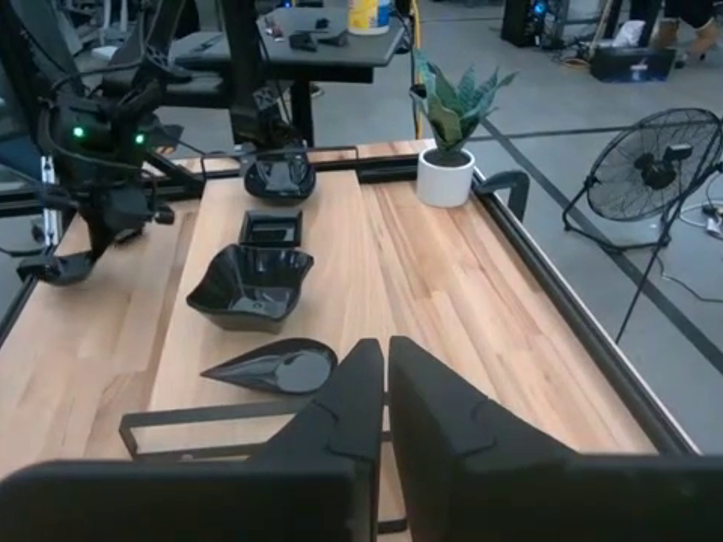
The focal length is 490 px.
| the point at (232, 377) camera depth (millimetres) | 341 |
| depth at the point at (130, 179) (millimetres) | 634 |
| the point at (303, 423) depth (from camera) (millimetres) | 65 |
